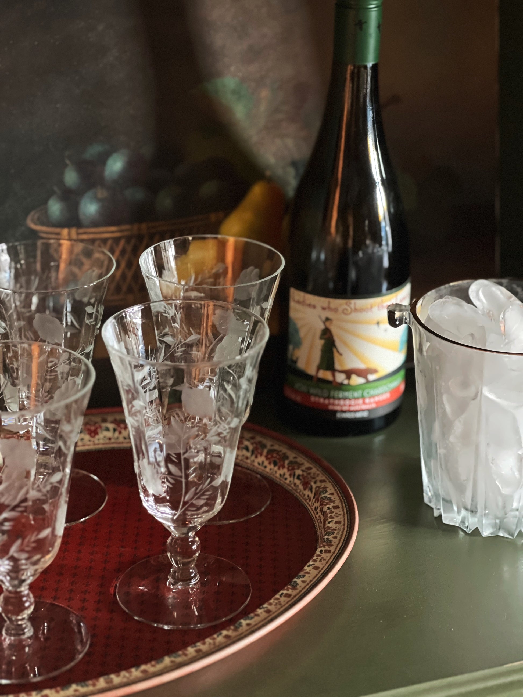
Prompt: Is the ice cube seen at 459,321 more than 0.038 m wide, edge to edge?
Response: no

Prompt: real length of the ice cube seen at 459,321? In m, please.
Response: around 0.042 m

Prompt: Say which is physically larger, the etched crystal glass seen at 185,444 or the glass foot seen at 183,601.
Response: the etched crystal glass

